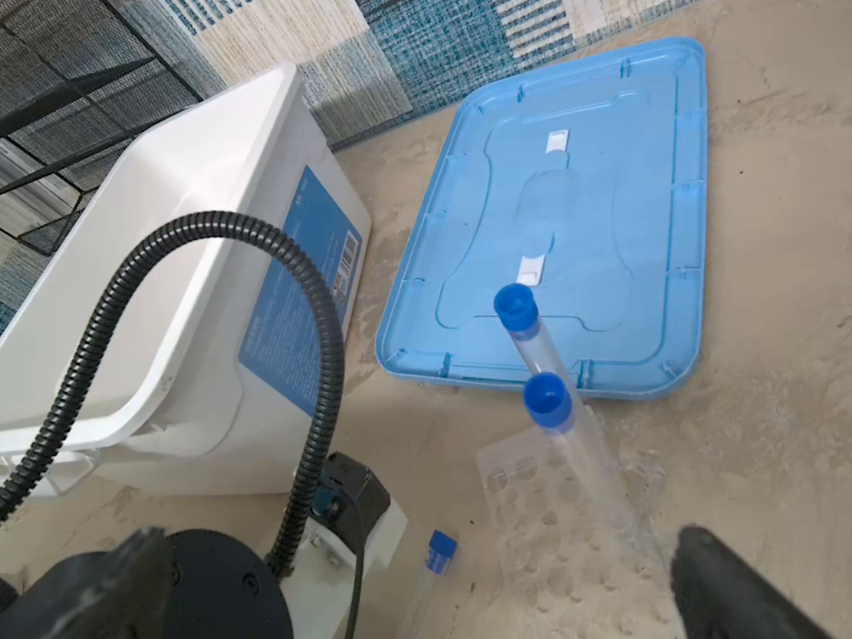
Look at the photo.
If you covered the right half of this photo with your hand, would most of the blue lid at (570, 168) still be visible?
no

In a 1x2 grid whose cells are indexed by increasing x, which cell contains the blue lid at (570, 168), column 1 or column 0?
column 1

